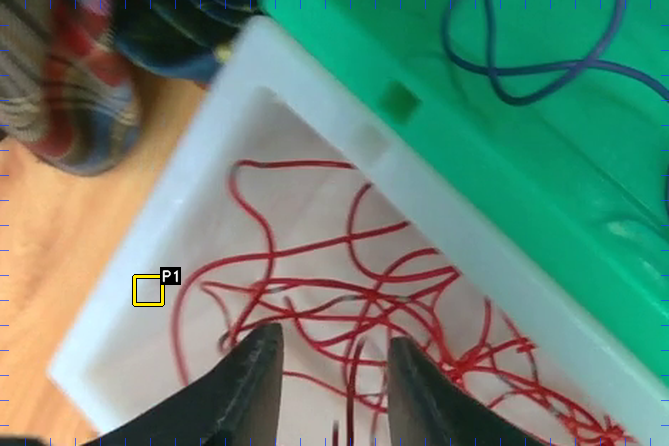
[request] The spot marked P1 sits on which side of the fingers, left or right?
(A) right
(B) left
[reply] B
